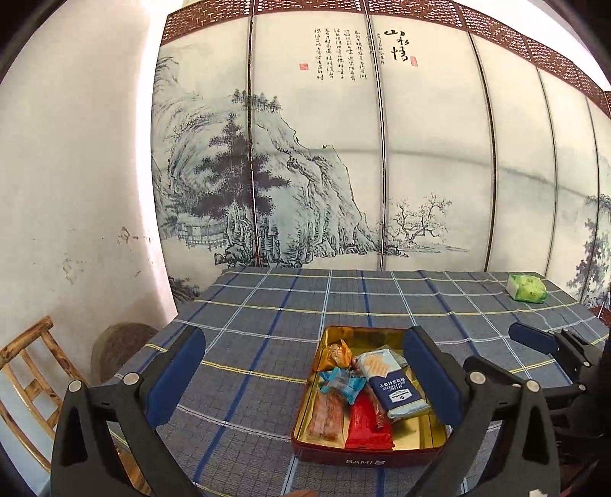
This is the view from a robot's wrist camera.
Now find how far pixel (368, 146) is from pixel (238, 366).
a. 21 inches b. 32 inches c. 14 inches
b.
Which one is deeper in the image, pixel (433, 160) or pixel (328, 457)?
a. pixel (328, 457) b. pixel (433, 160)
b.
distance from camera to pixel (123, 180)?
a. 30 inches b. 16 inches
a.
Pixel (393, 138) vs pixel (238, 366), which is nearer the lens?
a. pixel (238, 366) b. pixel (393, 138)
a.
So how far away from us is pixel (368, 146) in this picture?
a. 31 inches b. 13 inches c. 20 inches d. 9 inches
a.
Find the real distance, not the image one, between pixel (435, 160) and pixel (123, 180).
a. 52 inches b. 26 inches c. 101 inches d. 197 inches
a.
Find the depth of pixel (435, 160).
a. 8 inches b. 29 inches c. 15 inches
b.
